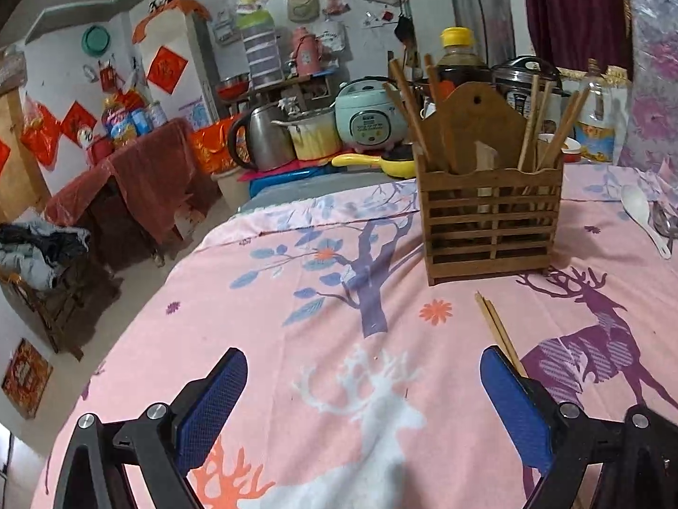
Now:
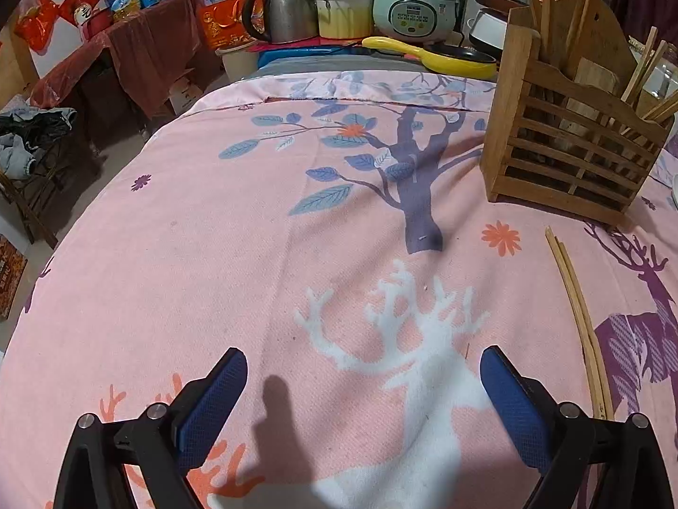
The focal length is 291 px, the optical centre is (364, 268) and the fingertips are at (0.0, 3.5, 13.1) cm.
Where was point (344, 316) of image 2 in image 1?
[323, 381]
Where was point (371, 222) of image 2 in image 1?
[338, 322]
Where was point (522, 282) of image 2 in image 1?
[452, 339]
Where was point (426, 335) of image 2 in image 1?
[376, 387]
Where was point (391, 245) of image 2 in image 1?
[352, 335]
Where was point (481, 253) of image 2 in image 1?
[417, 327]
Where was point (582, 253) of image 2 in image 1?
[509, 302]
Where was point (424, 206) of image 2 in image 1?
[375, 303]
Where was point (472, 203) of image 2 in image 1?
[414, 291]
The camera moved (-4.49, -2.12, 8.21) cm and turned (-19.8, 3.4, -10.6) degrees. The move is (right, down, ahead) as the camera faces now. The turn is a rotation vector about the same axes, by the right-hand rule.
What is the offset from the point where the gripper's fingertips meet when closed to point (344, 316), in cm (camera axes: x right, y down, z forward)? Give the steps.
Match in image 1: (323, 381)
Lens distortion: too large to triangulate
Depth by eye ≈ 14.8 cm
Right of the camera = (x - centre x) × depth / focal length = (344 - 364) × 14.8 / 291 = -1.0 cm
Down from the camera = (y - centre y) × depth / focal length = (316 - 268) × 14.8 / 291 = 2.4 cm
From the fingertips = (right, down, depth) - fingertips = (-1.0, 2.4, 14.8) - (0.0, 3.5, 13.1) = (-1.0, -1.1, 1.7) cm
Between the fingers? no
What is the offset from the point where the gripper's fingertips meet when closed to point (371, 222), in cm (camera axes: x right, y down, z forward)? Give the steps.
Match in image 1: (338, 322)
Lens distortion: small
Without the rotation = (338, 322) rotated by (19.8, -3.4, 10.6) degrees = (320, 214)
Disparity in x = 320 - 371 = -51 px
Pixels from centre = 320 - 364 = -44 px
Depth = (focal length × move right - pixels from centre × move ahead) / disparity = (291 × (-4.49) - (-44) × 8.21) / (-51) = (-1306.59 - (-361.24)) / (-51) = -945.35 / (-51) = 18.5 cm
Right of the camera = (x - centre x) × depth / focal length = (371 - 364) × 18.5 / 291 = 0.4 cm
Down from the camera = (y - centre y) × depth / focal length = (222 - 268) × 18.5 / 291 = -2.9 cm
From the fingertips = (right, down, depth) - fingertips = (0.4, -2.9, 18.5) - (0.0, 3.5, 13.1) = (0.4, -6.4, 5.4) cm
Between the fingers? no
